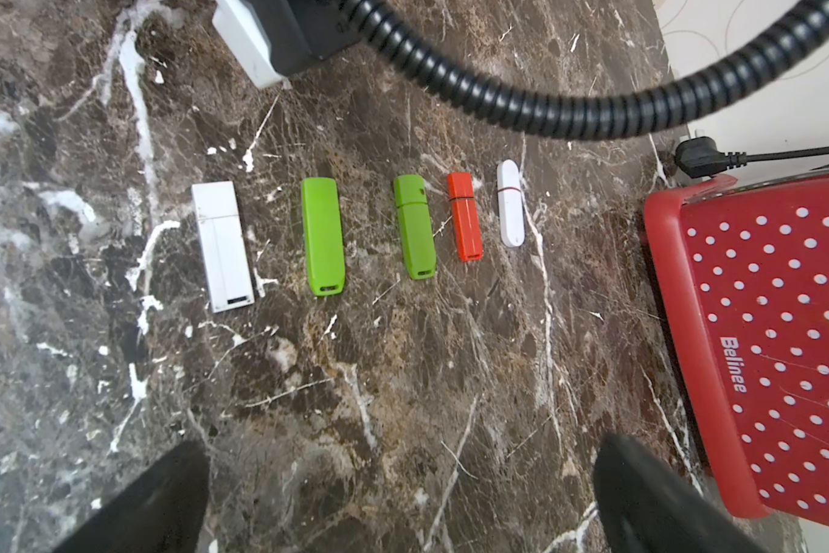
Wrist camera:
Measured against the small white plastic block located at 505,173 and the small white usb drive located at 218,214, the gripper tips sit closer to the small white usb drive.
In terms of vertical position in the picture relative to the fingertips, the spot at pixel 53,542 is further down.
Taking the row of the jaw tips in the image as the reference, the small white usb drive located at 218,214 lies above it.
